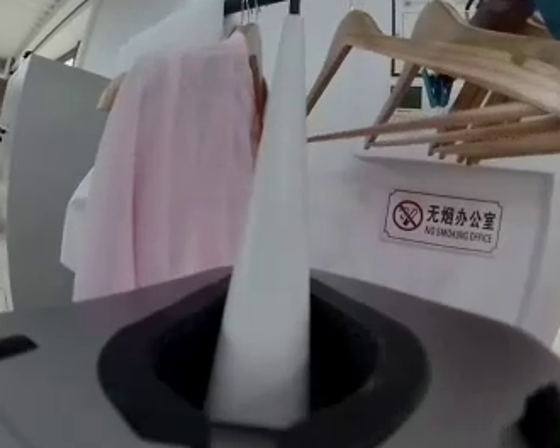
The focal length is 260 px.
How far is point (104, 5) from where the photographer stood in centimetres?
115.3

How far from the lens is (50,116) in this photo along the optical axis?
73.7cm

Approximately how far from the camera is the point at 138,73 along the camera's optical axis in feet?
0.356

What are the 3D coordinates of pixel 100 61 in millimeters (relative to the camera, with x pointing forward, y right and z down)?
(1155, -1133, -930)

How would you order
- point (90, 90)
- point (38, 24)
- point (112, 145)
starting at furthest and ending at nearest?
point (38, 24) → point (90, 90) → point (112, 145)

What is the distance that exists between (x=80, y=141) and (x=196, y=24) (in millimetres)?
955

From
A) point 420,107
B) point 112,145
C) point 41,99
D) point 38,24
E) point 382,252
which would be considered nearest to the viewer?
point 112,145

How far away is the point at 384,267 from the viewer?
587mm

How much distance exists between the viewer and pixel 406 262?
1.850 feet

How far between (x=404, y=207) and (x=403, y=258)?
114mm

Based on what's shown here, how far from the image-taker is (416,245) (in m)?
0.548

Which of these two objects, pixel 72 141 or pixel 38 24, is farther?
pixel 38 24

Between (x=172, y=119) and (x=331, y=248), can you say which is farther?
(x=331, y=248)

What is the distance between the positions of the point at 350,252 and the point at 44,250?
1.208 meters

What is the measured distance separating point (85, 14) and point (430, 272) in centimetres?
284.5

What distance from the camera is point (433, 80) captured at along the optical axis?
294mm

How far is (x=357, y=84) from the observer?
52.6 centimetres

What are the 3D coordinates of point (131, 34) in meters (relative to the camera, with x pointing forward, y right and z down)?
(0.970, -0.802, -0.947)

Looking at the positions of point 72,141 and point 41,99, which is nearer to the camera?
point 41,99

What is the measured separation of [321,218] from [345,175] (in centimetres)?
11.8

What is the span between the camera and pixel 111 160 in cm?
11.1

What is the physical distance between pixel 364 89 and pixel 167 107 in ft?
1.761

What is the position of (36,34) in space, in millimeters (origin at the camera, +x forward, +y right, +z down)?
(1890, -3250, -2182)
